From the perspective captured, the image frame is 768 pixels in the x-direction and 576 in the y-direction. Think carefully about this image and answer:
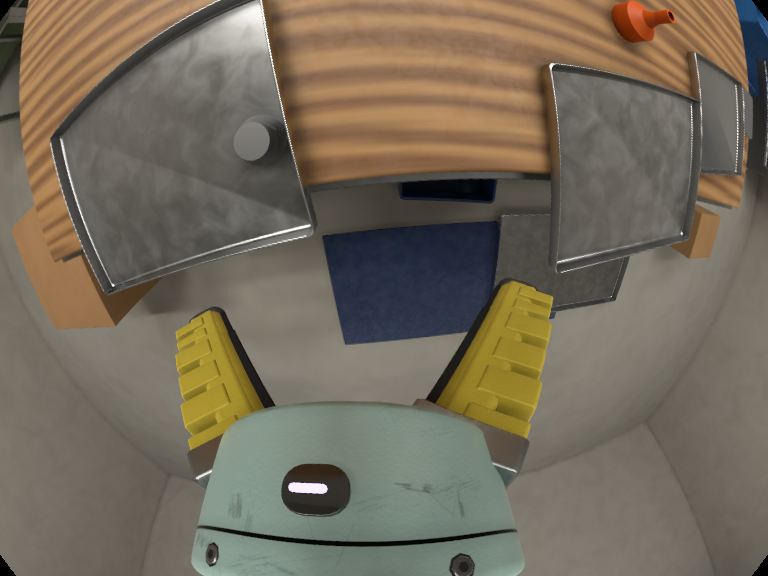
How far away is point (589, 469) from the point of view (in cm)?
285.8

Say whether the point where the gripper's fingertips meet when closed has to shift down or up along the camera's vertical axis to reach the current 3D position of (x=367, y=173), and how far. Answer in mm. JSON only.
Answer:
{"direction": "up", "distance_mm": 173}

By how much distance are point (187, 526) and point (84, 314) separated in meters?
4.384

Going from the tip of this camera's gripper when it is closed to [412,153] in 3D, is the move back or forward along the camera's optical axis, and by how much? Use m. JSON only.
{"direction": "forward", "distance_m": 0.237}

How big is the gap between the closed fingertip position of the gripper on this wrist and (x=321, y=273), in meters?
1.239

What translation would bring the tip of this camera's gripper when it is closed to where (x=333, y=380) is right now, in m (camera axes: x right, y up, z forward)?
(-0.313, -0.579, 1.605)

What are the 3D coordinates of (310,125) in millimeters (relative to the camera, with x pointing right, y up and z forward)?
(-98, 218, 326)

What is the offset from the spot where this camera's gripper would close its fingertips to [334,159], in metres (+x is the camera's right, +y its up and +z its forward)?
(-0.057, 0.190, 0.236)

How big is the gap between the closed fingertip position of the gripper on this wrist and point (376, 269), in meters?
1.197

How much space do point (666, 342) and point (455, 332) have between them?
8.949 ft

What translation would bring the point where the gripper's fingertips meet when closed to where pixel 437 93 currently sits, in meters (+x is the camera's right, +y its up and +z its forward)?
(0.082, 0.275, 0.193)

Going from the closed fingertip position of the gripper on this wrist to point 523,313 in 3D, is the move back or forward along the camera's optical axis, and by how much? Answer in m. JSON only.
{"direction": "back", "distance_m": 0.031}

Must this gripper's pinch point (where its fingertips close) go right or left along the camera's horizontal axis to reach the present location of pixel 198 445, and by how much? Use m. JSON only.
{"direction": "left", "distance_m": 0.035}

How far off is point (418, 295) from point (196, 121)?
122.0 cm

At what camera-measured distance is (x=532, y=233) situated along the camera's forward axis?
124.0 centimetres

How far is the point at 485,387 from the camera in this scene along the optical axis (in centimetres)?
6.3

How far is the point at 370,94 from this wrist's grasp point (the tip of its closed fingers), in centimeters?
33.0

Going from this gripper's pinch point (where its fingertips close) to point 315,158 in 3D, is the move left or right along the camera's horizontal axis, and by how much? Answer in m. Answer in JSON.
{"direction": "left", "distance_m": 0.083}

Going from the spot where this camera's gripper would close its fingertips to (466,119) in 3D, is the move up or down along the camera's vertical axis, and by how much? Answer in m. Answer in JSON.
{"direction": "up", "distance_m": 0.247}

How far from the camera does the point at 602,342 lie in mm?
1746
